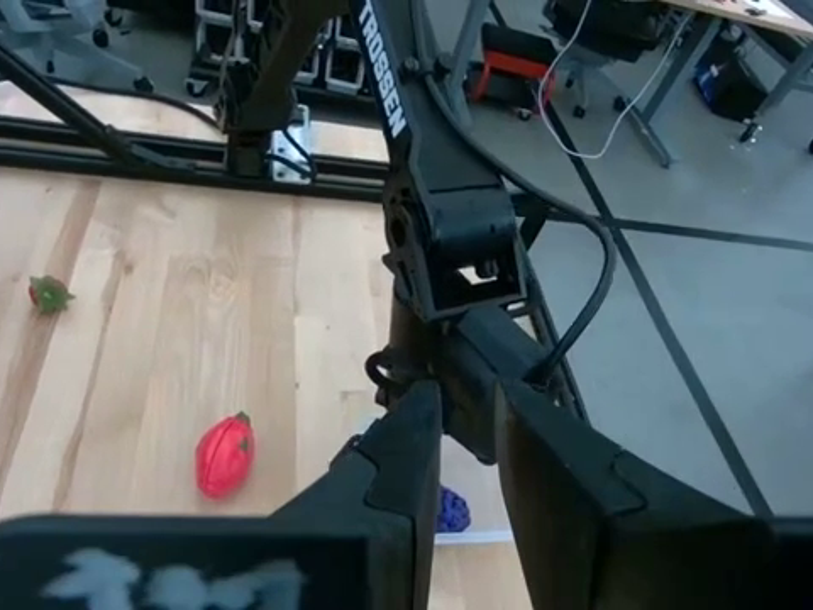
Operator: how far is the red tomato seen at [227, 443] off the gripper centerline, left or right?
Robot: left 0.169 meters
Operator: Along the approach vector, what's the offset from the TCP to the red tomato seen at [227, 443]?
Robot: 0.302 meters
